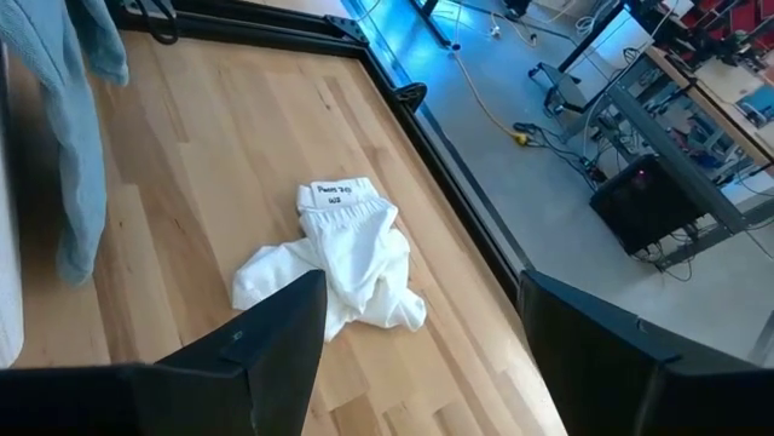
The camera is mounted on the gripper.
The axial distance from the jaws to the white cloth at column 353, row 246 is 26.5 cm.
Compared with the jaws, the white cloth is off to the left.
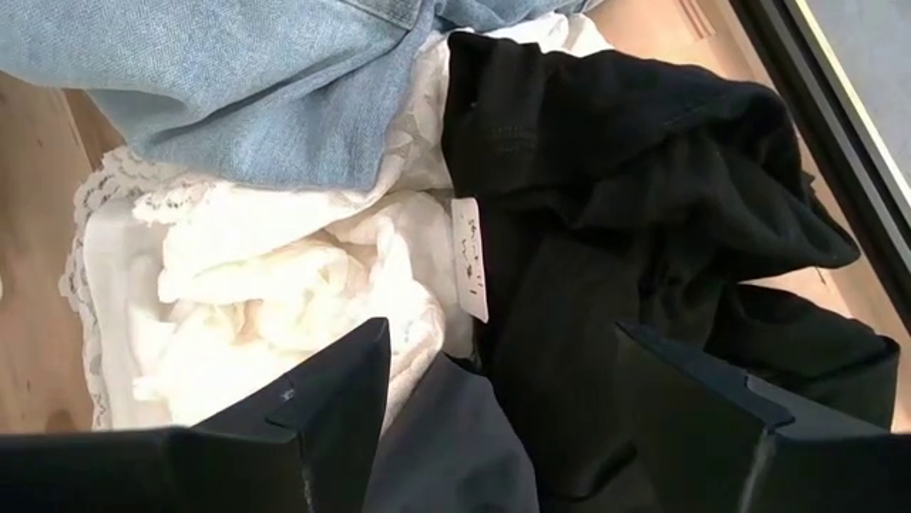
The axial distance from the jaws to the white garment at column 292, row 264 is 9.9 cm.
Compared with the jaws, the pale blue garment at column 245, row 87 is off to the left.
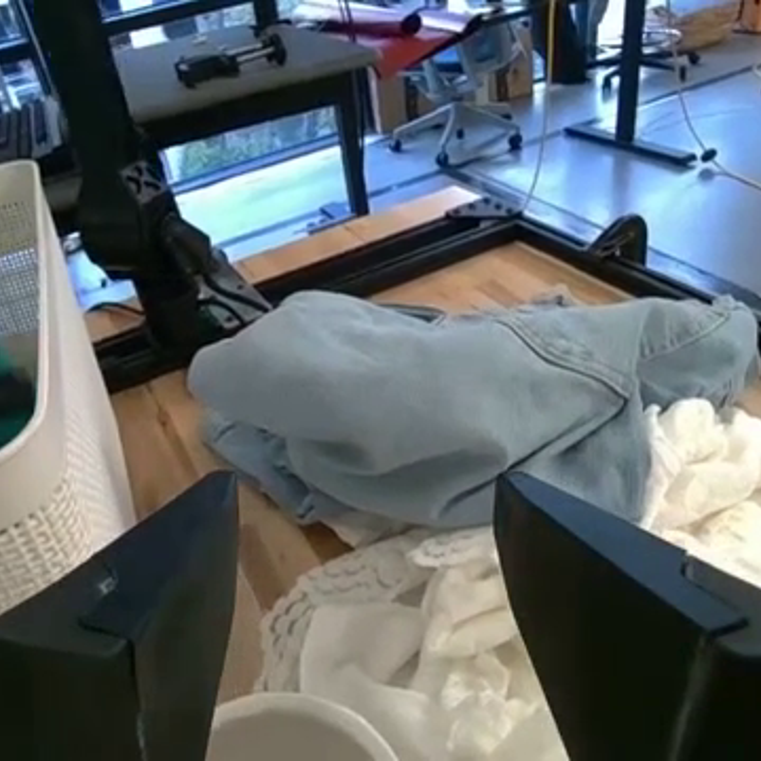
The axial distance from the jaws to the white cloth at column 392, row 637 is 16.5 cm.
Compared with the jaws, the white cloth is off to the right.
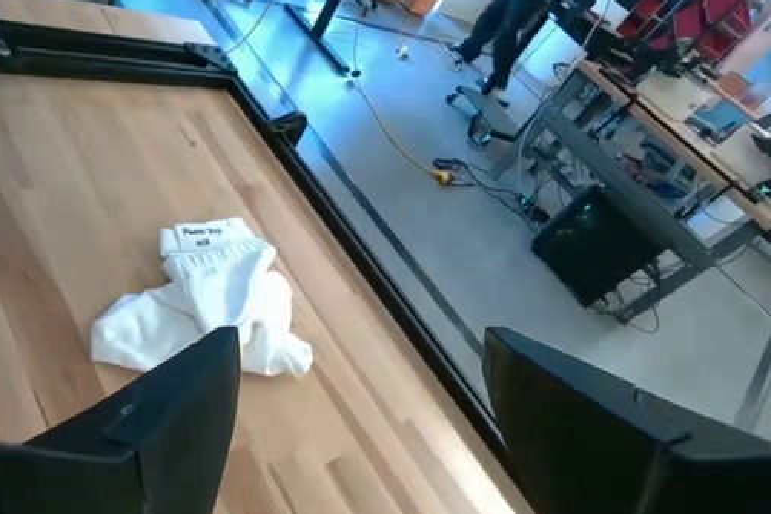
The axial distance from the jaws to the white cloth at column 151, row 322 is 27.3 cm.
Compared with the jaws, the white cloth at column 151, row 322 is off to the left.
